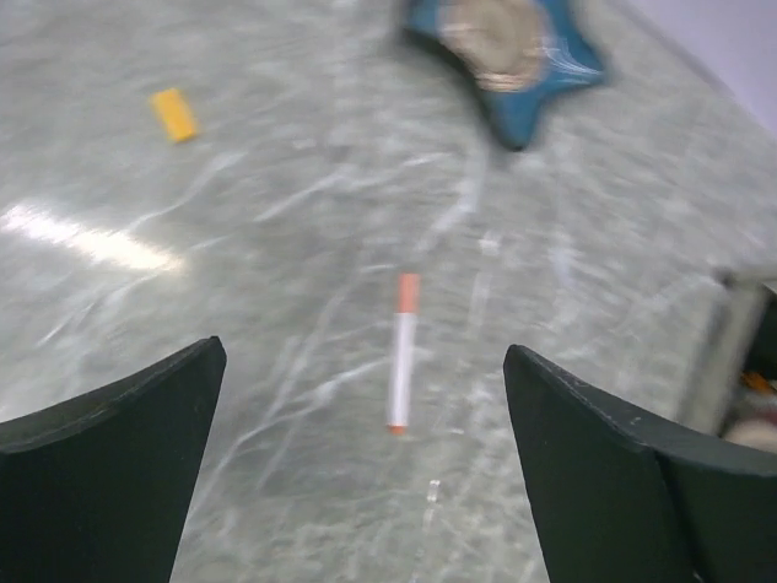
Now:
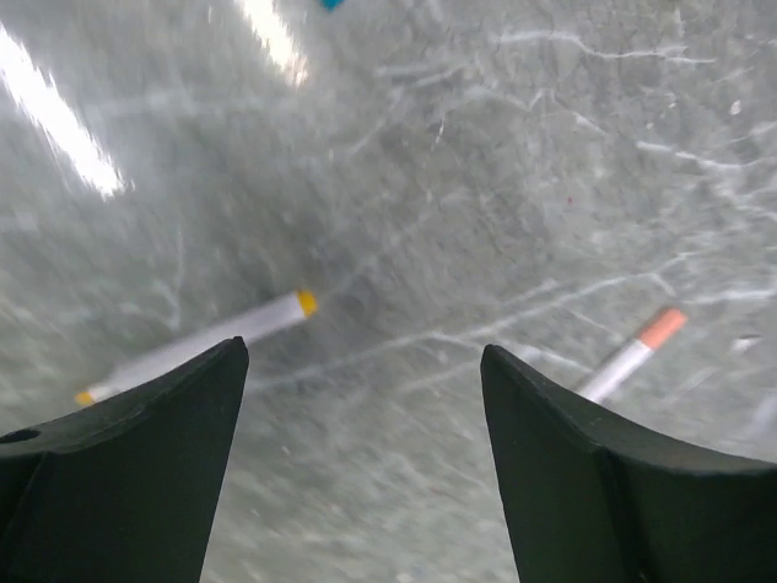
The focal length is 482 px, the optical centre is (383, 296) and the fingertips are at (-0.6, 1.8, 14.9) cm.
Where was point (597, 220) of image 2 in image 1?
[279, 280]
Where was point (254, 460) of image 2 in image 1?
out of view
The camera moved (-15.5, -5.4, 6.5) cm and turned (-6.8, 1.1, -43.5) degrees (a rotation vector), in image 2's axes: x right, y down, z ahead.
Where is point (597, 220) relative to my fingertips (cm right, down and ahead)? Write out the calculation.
In image 1: (279, 280)
Lens distortion: small
Without the rotation = (279, 280) rotated by (6.8, -1.1, 43.5) degrees = (330, 155)
Disparity in x = 330 − 597 = -267 px
Pixels from centre = 330 − 383 = -53 px
Depth = (focal length × move right − pixels from centre × move ahead) / disparity = (482 × (-15.5) − (-53) × 6.5) / (-267) = (-7471 − (-344.5)) / (-267) = -7126.5 / (-267) = 26.7 cm
Right of the camera = (x − centre x) × depth / focal length = (597 − 383) × 26.7 / 482 = 11.9 cm
Down from the camera = (y − centre y) × depth / focal length = (220 − 296) × 26.7 / 482 = -4.2 cm
From the fingertips = (right, down, depth) − fingertips = (11.9, -4.2, 26.7) − (-0.6, 1.8, 14.9) = (12.5, -6.0, 11.8) cm
Would the fingertips close on that exact spot? no
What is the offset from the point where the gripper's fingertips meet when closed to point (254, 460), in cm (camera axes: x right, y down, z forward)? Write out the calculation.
In image 1: out of view, so can't triangulate
Estimated depth ≈ 25.6 cm
Right of the camera = (x − centre x) × depth / focal length = (254 − 383) × 25.6 / 482 = -6.9 cm
Down from the camera = (y − centre y) × depth / focal length = (460 − 296) × 25.6 / 482 = 8.7 cm
From the fingertips = (right, down, depth) − fingertips = (-6.9, 8.7, 25.6) − (-0.6, 1.8, 14.9) = (-6.3, 6.9, 10.7) cm
Would the fingertips close on that exact spot? no
